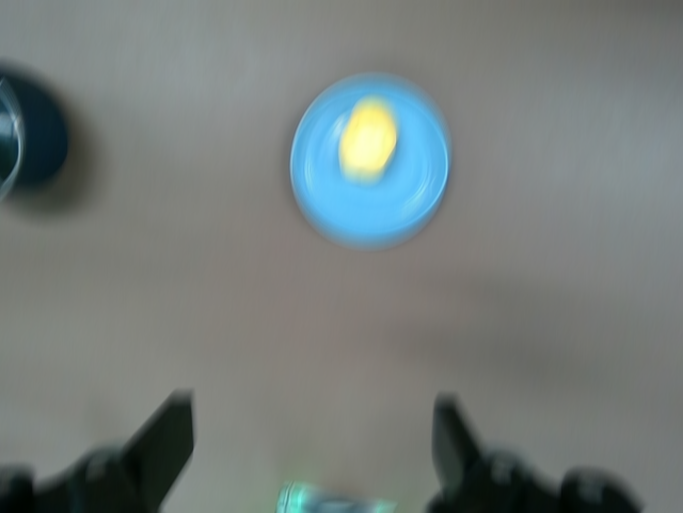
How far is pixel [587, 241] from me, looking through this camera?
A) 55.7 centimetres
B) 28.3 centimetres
A

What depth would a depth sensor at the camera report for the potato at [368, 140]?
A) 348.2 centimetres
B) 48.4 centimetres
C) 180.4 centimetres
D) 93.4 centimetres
B

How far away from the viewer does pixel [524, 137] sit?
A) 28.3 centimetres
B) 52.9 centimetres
B

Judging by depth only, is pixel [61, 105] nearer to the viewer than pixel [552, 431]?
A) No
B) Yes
B

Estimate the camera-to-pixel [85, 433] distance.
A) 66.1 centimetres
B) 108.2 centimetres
A

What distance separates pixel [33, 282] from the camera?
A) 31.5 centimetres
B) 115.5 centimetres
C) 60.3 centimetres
C

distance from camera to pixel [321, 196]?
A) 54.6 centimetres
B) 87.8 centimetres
A

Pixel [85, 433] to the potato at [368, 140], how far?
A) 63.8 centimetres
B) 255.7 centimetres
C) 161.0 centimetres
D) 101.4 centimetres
A

